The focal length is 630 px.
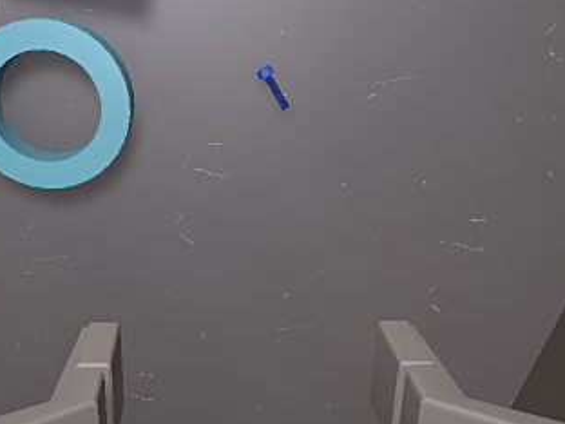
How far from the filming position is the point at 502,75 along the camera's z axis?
0.456 m

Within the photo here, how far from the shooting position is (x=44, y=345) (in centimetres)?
49.4

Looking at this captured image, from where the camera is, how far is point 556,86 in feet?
1.517

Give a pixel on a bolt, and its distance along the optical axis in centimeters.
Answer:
[272,86], 43.5 centimeters

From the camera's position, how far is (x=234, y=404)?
1.737ft

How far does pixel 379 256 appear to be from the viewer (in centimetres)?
49.5

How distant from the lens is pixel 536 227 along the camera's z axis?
499 millimetres
